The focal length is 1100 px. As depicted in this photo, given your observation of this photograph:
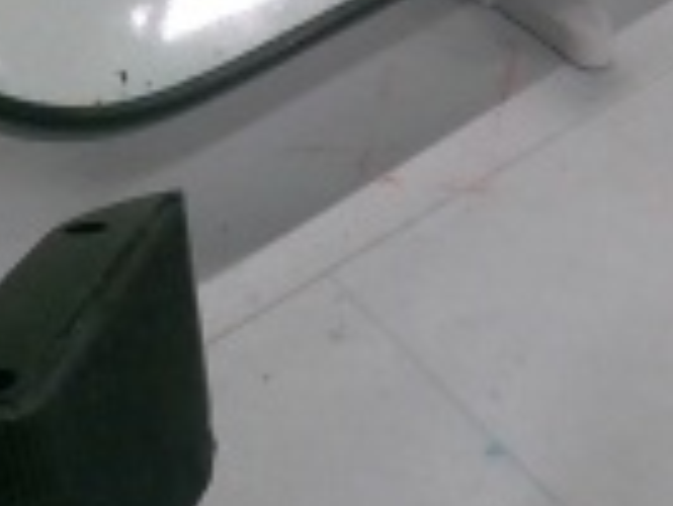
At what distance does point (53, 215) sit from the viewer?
19.6 cm

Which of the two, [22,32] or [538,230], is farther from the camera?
[538,230]

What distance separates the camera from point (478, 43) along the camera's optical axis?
0.732 ft

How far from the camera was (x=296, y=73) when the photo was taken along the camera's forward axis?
218 mm

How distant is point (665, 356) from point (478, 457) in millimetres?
36

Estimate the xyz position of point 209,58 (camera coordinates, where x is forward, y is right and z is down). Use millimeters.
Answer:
(170, -18, -28)

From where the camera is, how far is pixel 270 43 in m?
0.175

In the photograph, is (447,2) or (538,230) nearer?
(538,230)

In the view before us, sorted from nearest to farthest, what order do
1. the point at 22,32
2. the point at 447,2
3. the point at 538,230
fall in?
the point at 22,32 < the point at 538,230 < the point at 447,2

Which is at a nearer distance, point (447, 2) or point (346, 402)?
point (346, 402)

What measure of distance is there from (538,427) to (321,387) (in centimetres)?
3.4

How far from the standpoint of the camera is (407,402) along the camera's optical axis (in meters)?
0.168

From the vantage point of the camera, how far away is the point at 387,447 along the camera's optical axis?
0.535ft

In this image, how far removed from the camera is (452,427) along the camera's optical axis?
16.5cm

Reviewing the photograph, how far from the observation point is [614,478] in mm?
158

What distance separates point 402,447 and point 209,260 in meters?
0.048

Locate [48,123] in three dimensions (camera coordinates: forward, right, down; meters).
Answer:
(0.162, -0.039, -0.017)

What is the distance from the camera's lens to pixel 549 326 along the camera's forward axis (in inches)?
6.95

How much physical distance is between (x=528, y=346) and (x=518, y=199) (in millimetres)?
32

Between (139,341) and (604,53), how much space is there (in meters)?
0.146

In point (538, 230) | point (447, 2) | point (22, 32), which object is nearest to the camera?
point (22, 32)

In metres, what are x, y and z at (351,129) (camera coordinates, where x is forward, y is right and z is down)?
(0.208, 0.004, -0.022)
